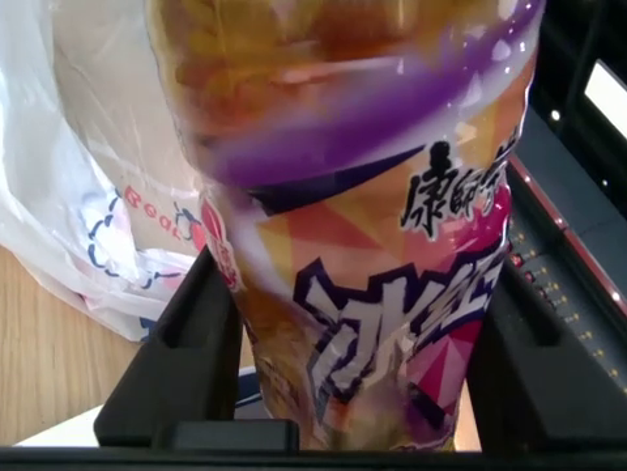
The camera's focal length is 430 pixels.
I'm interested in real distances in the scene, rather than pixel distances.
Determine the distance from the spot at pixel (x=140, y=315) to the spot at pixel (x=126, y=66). About 9.4 inches.
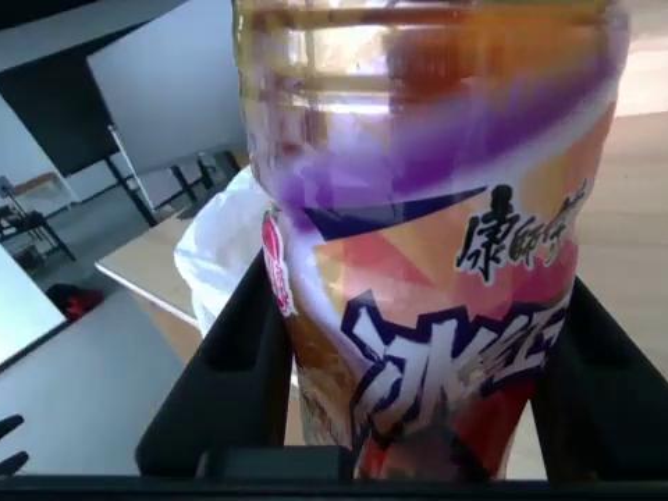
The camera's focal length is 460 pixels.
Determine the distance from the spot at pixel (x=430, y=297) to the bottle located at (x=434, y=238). About 0.4 inches.
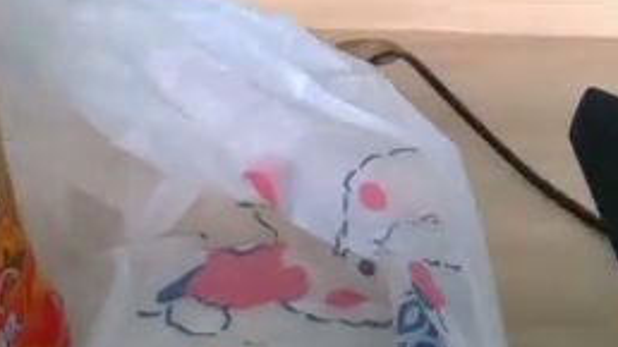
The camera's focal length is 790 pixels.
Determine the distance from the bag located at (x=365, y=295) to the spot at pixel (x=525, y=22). About 11.2 inches.
